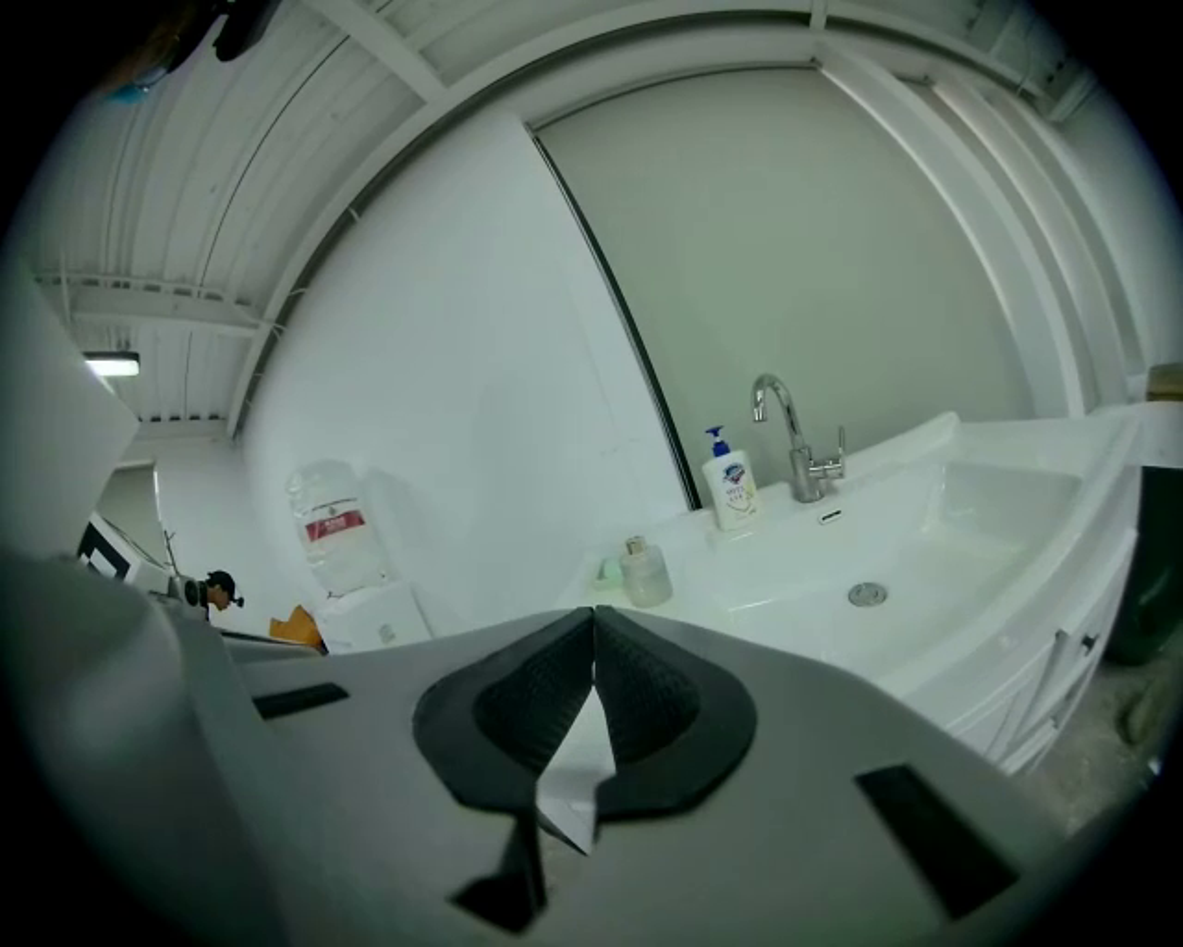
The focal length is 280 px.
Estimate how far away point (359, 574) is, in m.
0.762
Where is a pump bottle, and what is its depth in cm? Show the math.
Pixel: (731, 481)
Edge pixels: (714, 430), (744, 524)
Span in pixels = sqrt((744 - 714)^2 + (524 - 430)^2) = 99 px
Actual span ≈ 18.8 cm
Distance = focal length * actual span / span in pixels = 280 * 18.8 / 99 = 53.2 cm
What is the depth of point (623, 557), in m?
0.403
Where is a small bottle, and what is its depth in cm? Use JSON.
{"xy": [644, 574], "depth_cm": 37.6}
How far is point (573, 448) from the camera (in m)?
0.661
